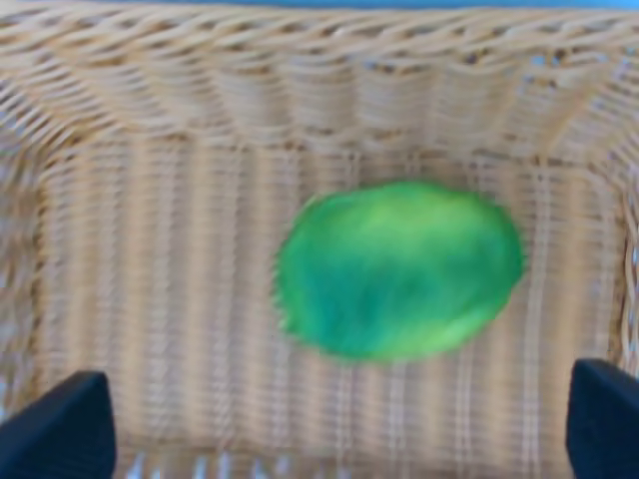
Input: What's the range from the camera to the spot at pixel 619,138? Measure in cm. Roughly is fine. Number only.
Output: 23
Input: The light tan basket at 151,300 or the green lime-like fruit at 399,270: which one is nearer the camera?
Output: green lime-like fruit
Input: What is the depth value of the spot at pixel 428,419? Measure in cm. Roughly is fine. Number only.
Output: 25
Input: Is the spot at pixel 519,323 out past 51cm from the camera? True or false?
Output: False
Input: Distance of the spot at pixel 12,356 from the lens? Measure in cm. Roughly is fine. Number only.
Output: 25
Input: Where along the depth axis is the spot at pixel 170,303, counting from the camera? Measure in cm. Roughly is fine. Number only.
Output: 25
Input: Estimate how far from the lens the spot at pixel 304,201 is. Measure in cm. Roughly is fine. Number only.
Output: 25
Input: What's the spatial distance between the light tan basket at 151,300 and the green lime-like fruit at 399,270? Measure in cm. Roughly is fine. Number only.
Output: 11
